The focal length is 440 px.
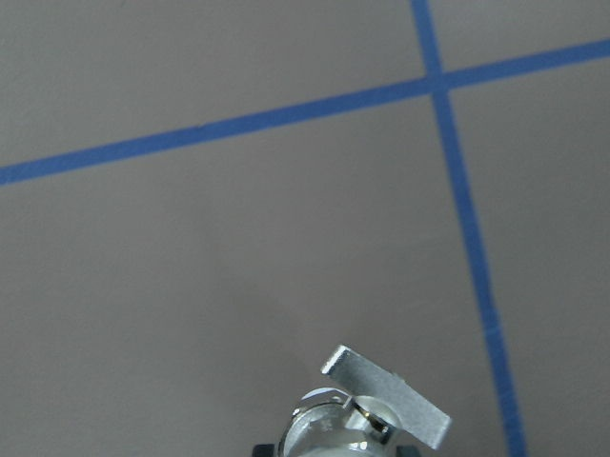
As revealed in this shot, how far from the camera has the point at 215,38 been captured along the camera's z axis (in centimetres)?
26.0

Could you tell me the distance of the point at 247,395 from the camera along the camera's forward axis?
258mm

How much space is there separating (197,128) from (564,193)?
0.219 m

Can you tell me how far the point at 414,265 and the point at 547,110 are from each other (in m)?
0.121

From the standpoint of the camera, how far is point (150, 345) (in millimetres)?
259

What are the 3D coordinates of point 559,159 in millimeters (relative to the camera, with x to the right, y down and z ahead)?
(150, -42, 259)

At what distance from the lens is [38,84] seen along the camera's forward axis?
0.857ft

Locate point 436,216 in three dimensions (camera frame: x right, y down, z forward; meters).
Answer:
(0.076, -0.008, 0.258)

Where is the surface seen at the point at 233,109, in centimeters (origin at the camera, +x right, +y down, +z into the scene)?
(-4.2, -7.1, 25.9)

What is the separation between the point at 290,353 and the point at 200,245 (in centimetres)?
8.2

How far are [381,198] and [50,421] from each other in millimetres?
234

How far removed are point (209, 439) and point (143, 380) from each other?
0.170ft

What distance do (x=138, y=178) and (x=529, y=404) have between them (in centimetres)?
26.3

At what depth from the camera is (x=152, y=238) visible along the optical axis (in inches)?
10.18

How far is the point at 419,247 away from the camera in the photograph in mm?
257

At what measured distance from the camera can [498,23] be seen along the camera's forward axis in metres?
0.261

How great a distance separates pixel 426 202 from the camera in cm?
25.8

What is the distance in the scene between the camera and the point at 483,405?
25.5 cm
